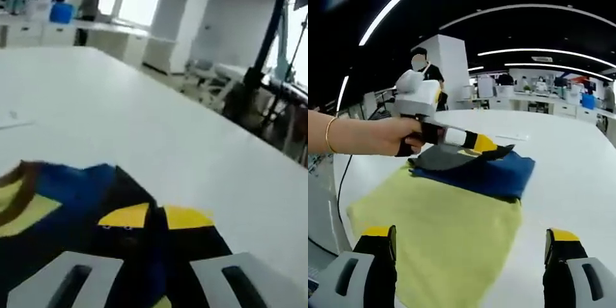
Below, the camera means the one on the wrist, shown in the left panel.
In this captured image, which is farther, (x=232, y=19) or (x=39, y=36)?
(x=232, y=19)

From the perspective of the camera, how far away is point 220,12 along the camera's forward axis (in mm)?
3721

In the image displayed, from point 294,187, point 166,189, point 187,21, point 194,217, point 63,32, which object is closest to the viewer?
point 194,217

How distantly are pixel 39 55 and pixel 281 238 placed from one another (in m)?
0.818

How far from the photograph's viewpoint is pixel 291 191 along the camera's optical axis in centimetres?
32.3

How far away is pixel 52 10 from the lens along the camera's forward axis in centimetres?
166.2

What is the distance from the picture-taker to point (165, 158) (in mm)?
317

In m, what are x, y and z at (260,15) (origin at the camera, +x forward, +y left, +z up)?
(3.245, -2.340, 2.866)

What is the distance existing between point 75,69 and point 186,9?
3.816 metres

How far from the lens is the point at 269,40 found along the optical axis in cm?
53.4

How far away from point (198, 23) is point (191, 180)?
4.462 meters

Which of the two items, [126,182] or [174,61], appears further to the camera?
[174,61]

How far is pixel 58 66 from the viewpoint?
53.2cm

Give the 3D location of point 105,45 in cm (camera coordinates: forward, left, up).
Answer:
(279.7, 76.0, 164.8)

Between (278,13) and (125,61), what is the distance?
2.522 metres

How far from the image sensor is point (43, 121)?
303 millimetres

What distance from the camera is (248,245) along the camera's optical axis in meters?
0.213

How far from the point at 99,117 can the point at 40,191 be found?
8.10 inches

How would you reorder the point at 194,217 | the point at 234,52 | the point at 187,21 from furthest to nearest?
1. the point at 234,52
2. the point at 187,21
3. the point at 194,217

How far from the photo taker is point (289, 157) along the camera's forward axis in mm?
442

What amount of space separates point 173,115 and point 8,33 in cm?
197.8

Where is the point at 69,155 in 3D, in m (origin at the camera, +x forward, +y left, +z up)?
(0.260, 0.114, -0.005)
